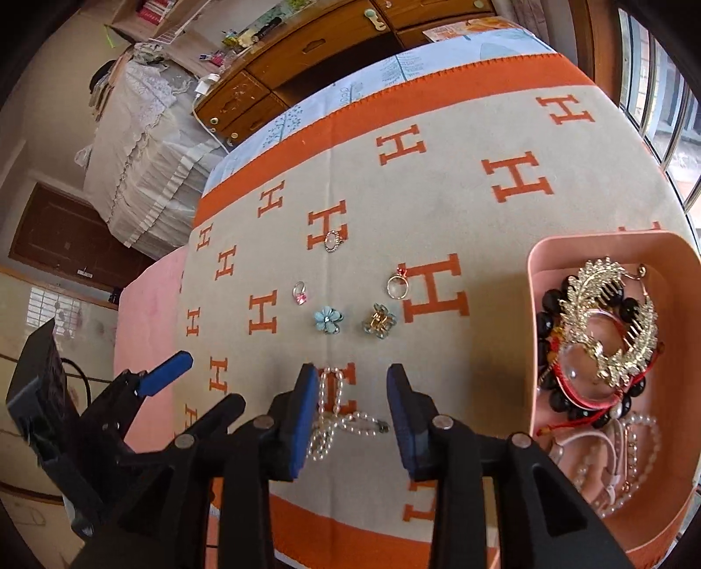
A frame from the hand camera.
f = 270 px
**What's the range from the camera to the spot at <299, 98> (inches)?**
31.9 in.

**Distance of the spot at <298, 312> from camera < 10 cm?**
No.

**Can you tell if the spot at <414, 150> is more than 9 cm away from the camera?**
Yes.

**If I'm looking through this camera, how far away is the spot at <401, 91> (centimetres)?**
23.9 cm.

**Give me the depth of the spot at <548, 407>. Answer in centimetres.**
11.5 cm.

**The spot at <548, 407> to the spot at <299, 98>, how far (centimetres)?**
114.3 cm.

